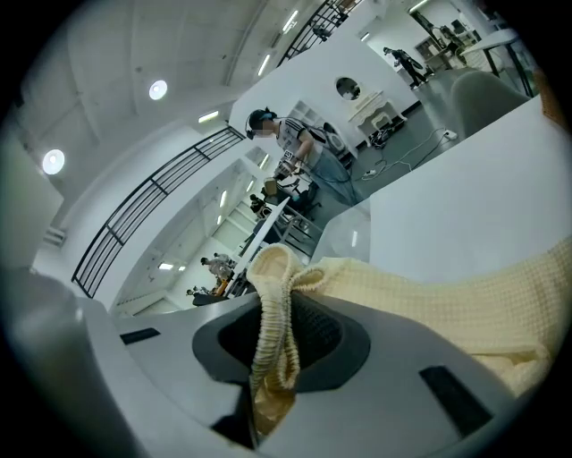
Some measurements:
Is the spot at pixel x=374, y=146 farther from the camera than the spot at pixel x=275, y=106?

Nope

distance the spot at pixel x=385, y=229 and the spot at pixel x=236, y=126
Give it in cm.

522 centimeters

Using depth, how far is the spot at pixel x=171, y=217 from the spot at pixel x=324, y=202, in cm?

329 centimeters

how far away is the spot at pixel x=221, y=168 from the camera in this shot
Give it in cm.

328 centimeters

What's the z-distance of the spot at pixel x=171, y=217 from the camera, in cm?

238 centimeters

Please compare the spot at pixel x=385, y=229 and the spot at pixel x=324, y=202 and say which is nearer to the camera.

The spot at pixel x=385, y=229

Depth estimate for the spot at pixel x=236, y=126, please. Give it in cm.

380 centimeters

